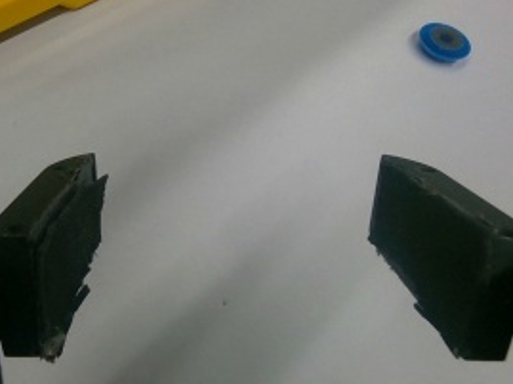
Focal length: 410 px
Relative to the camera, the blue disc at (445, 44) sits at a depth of 23.4 centimetres.
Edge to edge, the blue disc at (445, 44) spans 2.8 centimetres.
